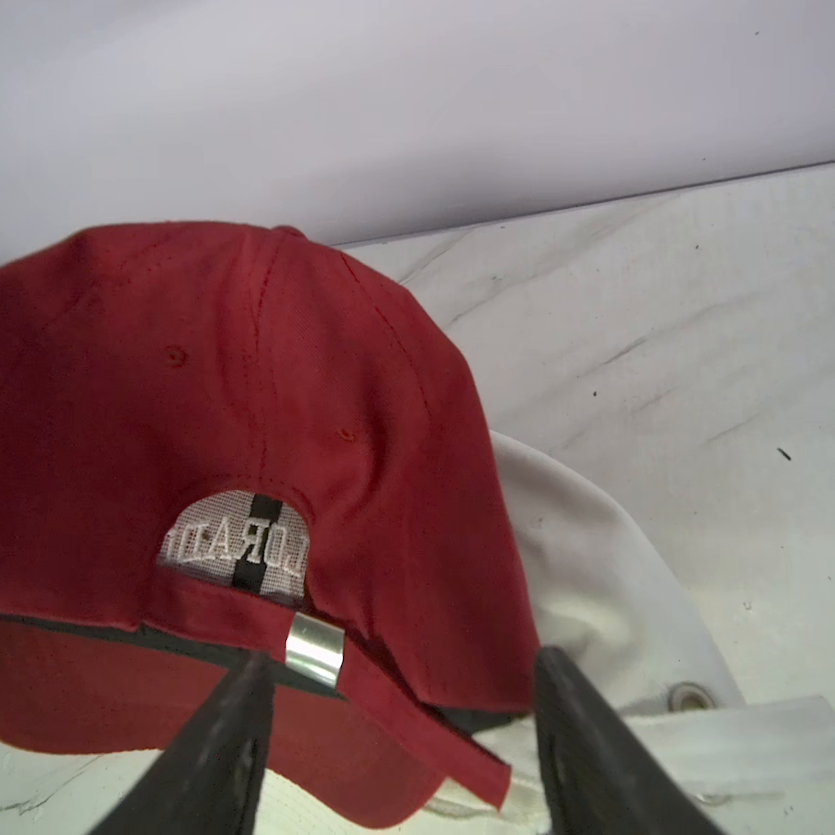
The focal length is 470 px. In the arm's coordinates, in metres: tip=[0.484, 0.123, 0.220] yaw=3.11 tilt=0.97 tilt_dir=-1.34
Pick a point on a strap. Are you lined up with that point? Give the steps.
Strap: at (417, 722)
Where the gripper would land if it went straight down: (452, 669)
Gap right in the picture: about -0.014 m
Gap up in the picture: about -0.013 m
Picture right, in the arm's axes = (cos(yaw), sin(yaw)) = (cos(3.11), sin(3.11)) = (-1.000, 0.032)
Picture up, in the arm's axes = (-sin(yaw), cos(yaw)) = (-0.032, -1.000)
Move = gap right * picture right + gap up * picture up = -0.014 * (-1.000, 0.032) + (-0.013) * (-0.032, -1.000) = (0.014, 0.013) m
Goal = tip + move = (0.484, 0.123) + (0.014, 0.013) = (0.498, 0.136) m
Length of the move = sqrt(0.014^2 + 0.013^2) = 0.019 m
Lined up (within 0.02 m)? 0.019 < 0.02, so yes
